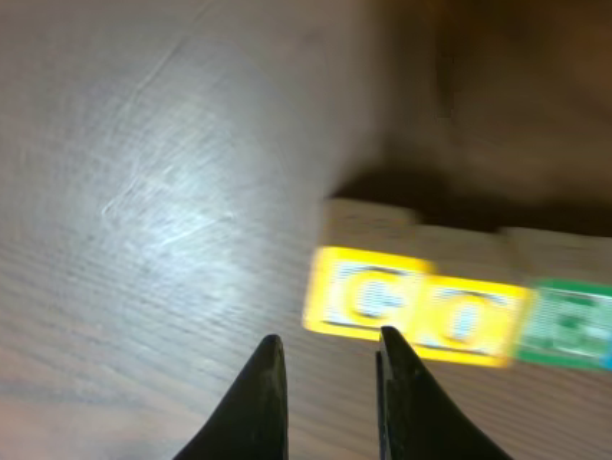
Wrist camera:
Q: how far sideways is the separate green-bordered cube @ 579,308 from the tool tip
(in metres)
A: 0.073m to the right
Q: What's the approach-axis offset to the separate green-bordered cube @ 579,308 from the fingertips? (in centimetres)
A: 3.4cm
